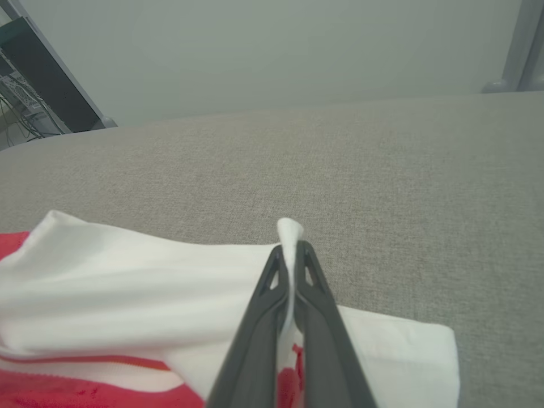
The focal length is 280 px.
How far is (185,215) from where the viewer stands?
0.211 meters

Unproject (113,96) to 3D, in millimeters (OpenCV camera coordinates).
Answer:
(-404, -274, 754)

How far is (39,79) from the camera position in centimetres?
115.0

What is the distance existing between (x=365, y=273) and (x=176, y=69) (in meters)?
0.677

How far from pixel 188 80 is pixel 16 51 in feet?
2.874

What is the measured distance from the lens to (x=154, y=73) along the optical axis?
2.249 feet

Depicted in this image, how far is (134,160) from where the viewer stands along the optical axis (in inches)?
12.01

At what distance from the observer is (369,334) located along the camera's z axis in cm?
11.5

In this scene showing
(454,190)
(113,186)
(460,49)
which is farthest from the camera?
(460,49)

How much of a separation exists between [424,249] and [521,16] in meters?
0.497

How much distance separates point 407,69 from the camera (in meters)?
0.510

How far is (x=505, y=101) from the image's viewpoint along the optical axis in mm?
223

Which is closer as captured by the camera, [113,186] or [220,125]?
[113,186]

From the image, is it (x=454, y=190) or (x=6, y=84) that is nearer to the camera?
(x=454, y=190)

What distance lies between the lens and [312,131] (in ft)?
0.842

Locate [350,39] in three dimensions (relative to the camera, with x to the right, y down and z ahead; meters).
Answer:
(0.139, -0.290, 0.507)

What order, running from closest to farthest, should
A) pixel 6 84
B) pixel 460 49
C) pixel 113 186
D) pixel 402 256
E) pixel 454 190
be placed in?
pixel 402 256
pixel 454 190
pixel 113 186
pixel 460 49
pixel 6 84

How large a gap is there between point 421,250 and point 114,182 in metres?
0.272

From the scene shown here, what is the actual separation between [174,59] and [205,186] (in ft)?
1.770

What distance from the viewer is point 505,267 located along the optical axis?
0.124m

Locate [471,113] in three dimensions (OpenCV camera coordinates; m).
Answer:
(0.161, -0.073, 0.220)

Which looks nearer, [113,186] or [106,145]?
[113,186]
